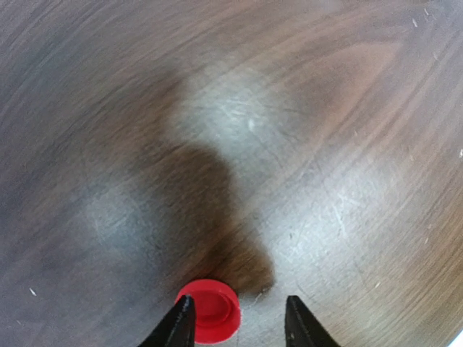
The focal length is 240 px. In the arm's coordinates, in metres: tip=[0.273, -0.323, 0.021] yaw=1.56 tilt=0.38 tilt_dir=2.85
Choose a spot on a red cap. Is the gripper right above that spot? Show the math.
Red cap: pixel (215, 300)
Going straight down, the gripper lands at: (238, 297)
Offset right in the picture ≈ -0.011 m
Offset up in the picture ≈ -0.003 m
Picture right, in the arm's axes = (cos(yaw), sin(yaw)) = (cos(1.56), sin(1.56)) = (0.011, 1.000)
Picture up, in the arm's axes = (-sin(yaw), cos(yaw)) = (-1.000, 0.011)
Move = offset right * picture right + offset up * picture up = -0.011 * (0.011, 1.000) + (-0.003) * (-1.000, 0.011) = (0.003, -0.011) m
Target = tip + move = (0.273, -0.323) + (0.003, -0.011) = (0.276, -0.334) m
Distance to move = sqrt(0.003^2 + (-0.011)^2) = 0.011 m
Lined up (within 0.02 m)? 0.011 < 0.02, so yes
